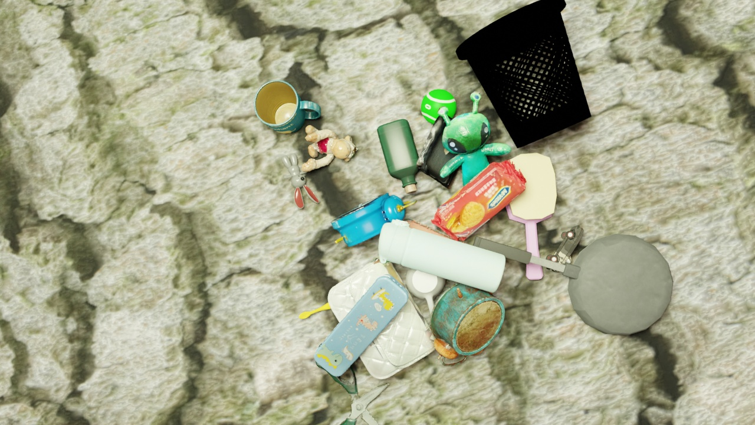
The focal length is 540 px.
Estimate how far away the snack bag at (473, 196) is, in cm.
94.8
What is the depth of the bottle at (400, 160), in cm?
100.2
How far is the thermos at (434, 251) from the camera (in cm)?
89.4
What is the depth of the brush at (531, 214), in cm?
97.3
